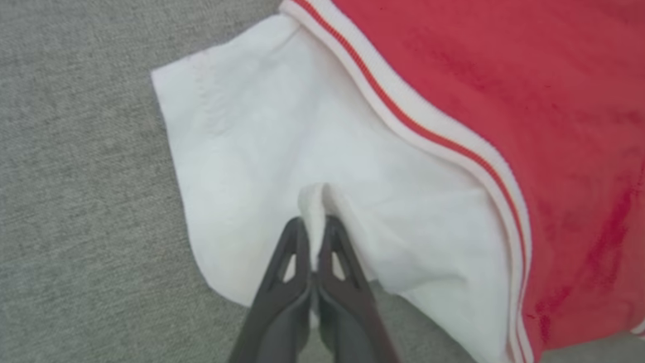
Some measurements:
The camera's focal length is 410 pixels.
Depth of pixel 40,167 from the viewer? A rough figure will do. 12 centimetres
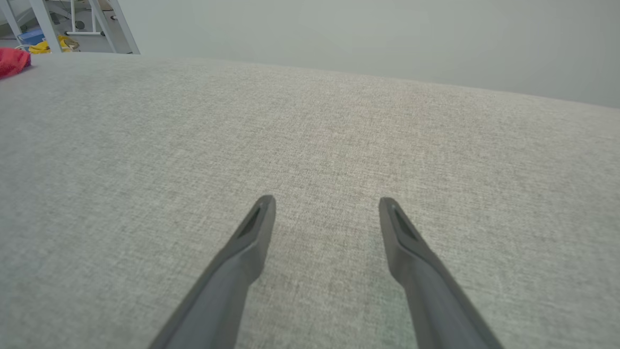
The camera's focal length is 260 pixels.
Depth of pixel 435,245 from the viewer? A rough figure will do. 11 centimetres
